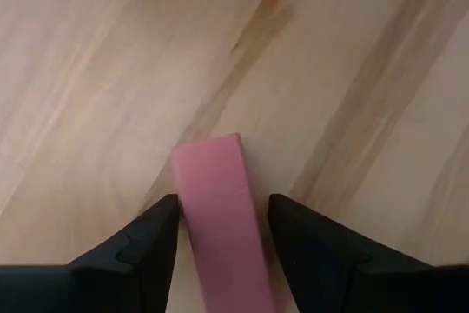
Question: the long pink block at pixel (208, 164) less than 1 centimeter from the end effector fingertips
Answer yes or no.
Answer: No

